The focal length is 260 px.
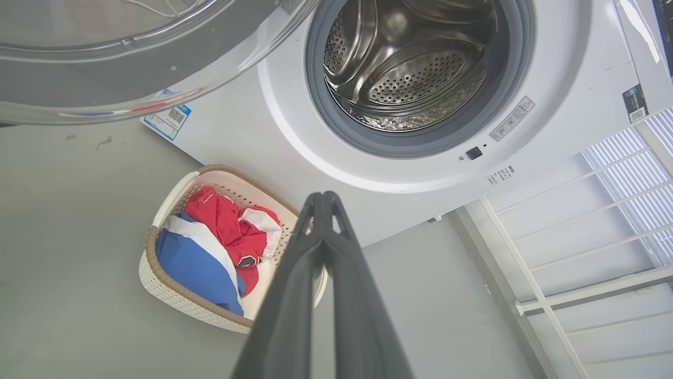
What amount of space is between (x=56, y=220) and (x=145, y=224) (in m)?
0.123

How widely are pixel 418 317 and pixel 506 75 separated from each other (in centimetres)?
86.3

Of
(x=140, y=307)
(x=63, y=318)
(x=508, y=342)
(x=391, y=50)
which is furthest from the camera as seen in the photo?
(x=508, y=342)

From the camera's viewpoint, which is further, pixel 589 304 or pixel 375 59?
pixel 589 304

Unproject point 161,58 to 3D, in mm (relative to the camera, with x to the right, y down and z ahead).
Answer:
(-177, -128, 258)

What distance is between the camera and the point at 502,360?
1.255 meters

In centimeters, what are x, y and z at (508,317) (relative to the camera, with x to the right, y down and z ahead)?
(111.6, 86.1, 160.1)

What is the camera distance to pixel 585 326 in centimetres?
152.0

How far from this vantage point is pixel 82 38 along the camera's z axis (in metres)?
0.195

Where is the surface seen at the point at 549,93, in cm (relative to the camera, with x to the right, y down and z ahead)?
(34.2, -14.2, 39.5)

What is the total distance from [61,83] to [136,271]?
34.9 cm

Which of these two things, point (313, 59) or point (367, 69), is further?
point (367, 69)

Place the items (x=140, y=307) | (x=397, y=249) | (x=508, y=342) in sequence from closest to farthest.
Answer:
(x=140, y=307) → (x=397, y=249) → (x=508, y=342)

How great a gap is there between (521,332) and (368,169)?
6.021ft

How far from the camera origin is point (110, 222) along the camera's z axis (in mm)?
437

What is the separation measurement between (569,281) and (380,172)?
184.2 centimetres

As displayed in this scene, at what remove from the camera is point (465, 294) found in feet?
4.347

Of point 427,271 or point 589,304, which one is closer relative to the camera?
point 427,271

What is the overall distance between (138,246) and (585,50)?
2.509ft

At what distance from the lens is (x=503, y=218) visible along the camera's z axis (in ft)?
5.955

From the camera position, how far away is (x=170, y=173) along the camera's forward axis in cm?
55.1

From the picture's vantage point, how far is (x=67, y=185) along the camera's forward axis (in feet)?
1.368

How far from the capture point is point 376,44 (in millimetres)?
726
